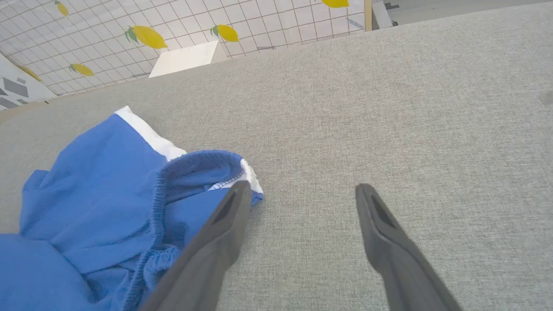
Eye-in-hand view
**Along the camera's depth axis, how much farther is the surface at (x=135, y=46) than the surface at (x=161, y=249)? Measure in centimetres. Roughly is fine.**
Close to 74 cm.

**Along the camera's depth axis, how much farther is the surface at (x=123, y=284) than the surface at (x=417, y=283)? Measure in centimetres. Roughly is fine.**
Close to 12 cm.

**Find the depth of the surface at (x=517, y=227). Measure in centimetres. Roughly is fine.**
15 cm from the camera.

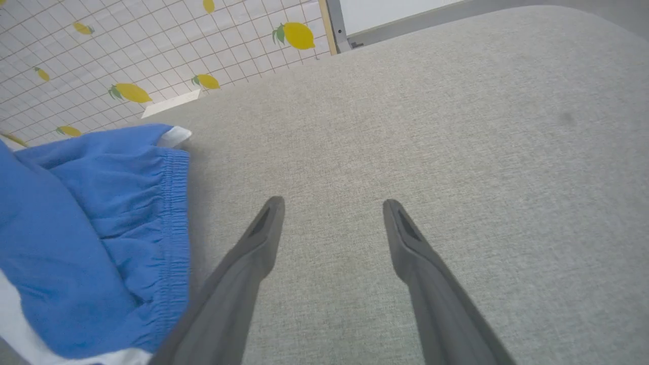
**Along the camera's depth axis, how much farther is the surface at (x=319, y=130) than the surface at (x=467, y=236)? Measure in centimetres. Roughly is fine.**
Close to 9 cm.

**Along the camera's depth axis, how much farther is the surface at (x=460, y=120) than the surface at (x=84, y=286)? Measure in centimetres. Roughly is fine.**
Close to 6 cm.

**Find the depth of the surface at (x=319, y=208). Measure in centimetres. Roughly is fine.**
19 cm from the camera.

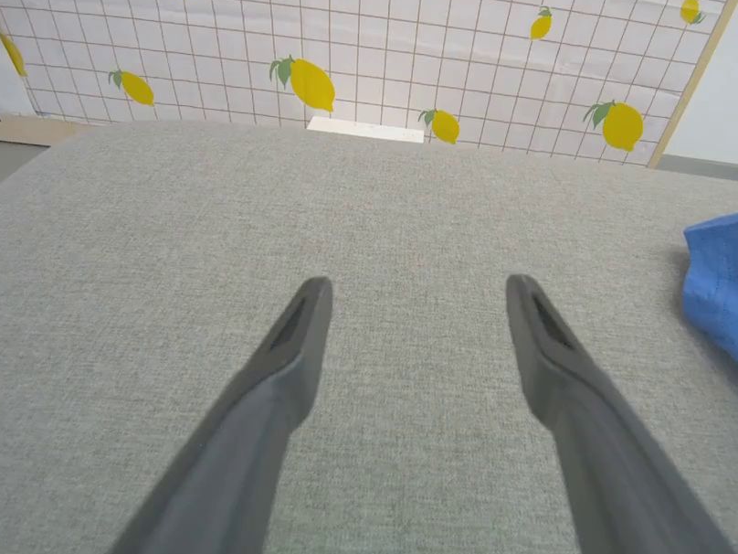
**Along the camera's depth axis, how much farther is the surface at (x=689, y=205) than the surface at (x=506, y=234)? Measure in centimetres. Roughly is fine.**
Close to 4 cm.

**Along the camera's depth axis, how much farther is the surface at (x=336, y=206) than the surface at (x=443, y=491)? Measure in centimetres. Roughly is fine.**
Close to 13 cm.

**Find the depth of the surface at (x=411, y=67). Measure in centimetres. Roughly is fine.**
78 cm from the camera.

